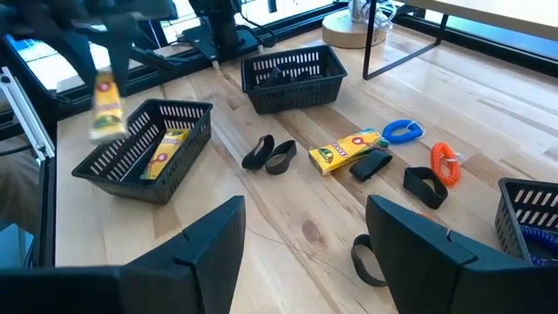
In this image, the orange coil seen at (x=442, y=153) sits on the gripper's right.
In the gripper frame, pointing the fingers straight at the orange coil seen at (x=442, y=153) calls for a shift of 18.4 cm right and 6.3 cm down.
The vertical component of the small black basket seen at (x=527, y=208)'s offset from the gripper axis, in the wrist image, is 8.2 cm down.
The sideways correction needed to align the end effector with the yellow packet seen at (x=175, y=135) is 16.8 cm left.
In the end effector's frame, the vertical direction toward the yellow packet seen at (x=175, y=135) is down.
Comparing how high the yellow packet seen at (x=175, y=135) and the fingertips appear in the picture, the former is higher.
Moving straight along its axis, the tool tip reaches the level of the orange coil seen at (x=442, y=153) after 23.3 cm.
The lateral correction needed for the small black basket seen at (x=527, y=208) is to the right.
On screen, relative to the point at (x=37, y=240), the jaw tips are higher.
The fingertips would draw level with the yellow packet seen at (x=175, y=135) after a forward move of 29.2 cm.
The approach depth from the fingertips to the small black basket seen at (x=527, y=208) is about 13.3 cm.
